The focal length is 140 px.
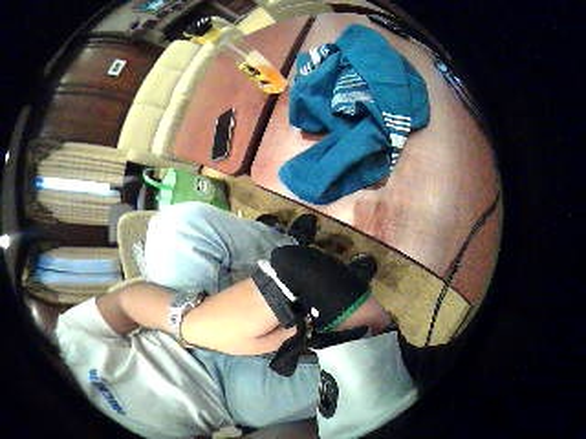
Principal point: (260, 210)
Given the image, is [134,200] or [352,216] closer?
[352,216]

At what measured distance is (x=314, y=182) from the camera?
19.8 cm

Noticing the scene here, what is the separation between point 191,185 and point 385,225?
76.9 cm

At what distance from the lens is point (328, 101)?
174 mm

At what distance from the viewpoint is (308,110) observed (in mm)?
198

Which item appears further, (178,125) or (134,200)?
(134,200)

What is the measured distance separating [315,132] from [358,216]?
161 mm

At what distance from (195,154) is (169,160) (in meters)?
0.643

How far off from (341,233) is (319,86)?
558 millimetres

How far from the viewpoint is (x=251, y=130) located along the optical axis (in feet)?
1.043

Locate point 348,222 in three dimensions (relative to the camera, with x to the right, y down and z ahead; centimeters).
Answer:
(14.0, 1.9, 20.1)

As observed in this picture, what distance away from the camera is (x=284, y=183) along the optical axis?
0.240m

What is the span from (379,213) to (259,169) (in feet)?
0.806

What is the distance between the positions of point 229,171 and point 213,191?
1.644 feet

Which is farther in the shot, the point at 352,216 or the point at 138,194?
the point at 138,194

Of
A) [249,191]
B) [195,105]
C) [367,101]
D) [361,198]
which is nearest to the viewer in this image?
[367,101]

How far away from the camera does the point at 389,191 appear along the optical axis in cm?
16.3

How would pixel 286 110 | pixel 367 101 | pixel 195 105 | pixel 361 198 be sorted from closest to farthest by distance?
pixel 367 101, pixel 361 198, pixel 286 110, pixel 195 105

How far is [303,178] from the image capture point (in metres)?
0.218

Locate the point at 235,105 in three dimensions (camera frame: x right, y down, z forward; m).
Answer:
(-0.076, -0.322, 0.367)

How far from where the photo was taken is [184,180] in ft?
2.173

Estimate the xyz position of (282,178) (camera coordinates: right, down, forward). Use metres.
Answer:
(0.039, -0.055, 0.241)

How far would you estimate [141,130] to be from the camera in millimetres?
1052
